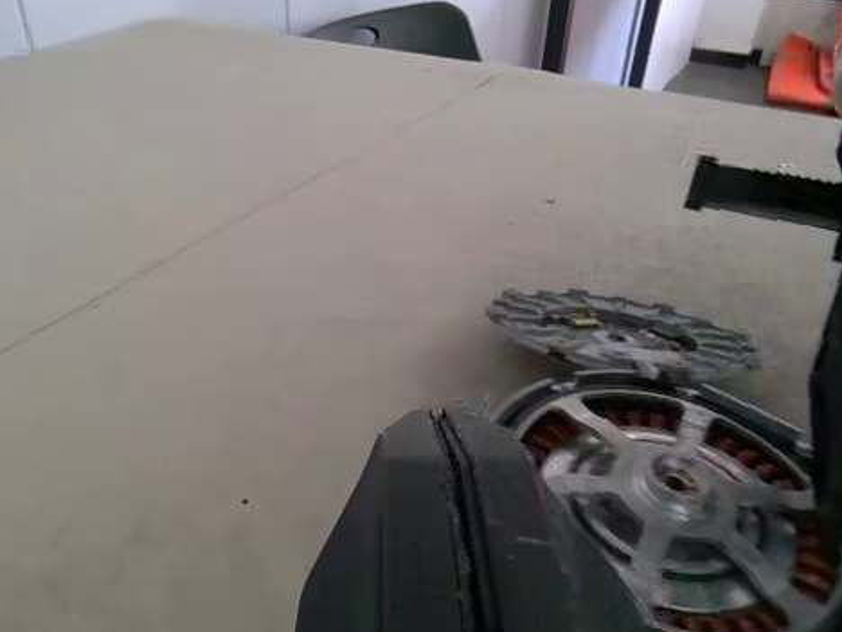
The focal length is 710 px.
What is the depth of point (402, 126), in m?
0.483
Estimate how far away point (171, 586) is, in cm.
17.2
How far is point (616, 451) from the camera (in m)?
0.169
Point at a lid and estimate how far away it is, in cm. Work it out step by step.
Pixel: (623, 326)
Edge pixels: (488, 314), (759, 359)
Size in pixels = √((759 − 488)² + (359 − 314)²) = 275 px
Actual size ≈ 9.3 cm
Distance = focal length × actual size / size in pixels = 710 × 9.3 / 275 = 24.0 cm
